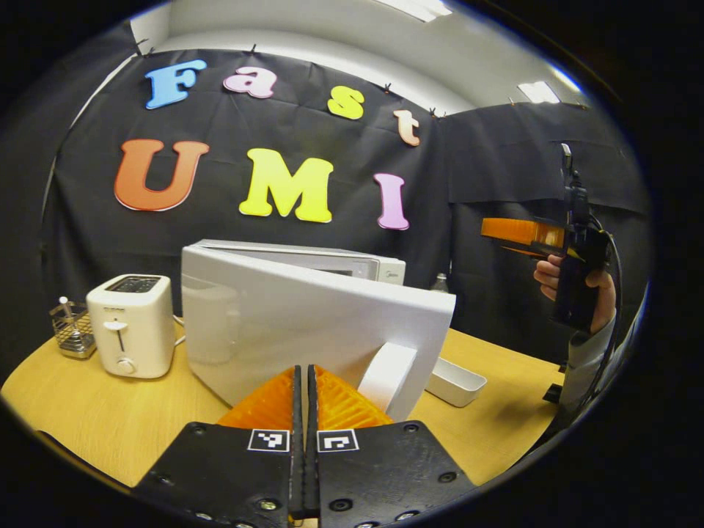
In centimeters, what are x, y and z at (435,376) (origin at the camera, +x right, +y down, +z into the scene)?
(15.6, 21.7, 34.9)

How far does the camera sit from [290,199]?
2.569 feet

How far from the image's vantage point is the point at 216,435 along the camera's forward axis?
5.2 centimetres

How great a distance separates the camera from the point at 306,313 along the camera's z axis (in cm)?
16.1

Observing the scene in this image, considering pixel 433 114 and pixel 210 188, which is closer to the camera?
pixel 210 188

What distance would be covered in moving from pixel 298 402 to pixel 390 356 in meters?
0.060

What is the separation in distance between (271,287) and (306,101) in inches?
39.43

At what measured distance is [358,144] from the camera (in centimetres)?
91.5

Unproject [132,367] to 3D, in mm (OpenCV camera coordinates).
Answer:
(-317, 179, 199)

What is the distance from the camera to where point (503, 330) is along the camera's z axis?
95.5 cm

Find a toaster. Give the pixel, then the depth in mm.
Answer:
(130, 324), 208 mm

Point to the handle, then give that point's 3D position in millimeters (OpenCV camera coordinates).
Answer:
[386,375], at (22, 69, 115)

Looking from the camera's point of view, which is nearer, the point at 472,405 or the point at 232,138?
the point at 472,405

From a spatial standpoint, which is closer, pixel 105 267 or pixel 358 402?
pixel 358 402

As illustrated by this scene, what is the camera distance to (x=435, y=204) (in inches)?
43.87

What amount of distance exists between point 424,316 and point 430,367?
1.59 inches

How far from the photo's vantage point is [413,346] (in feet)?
0.446

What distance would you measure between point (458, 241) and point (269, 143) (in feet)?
3.299

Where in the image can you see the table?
(121,425)

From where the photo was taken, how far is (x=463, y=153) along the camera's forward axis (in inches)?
42.54
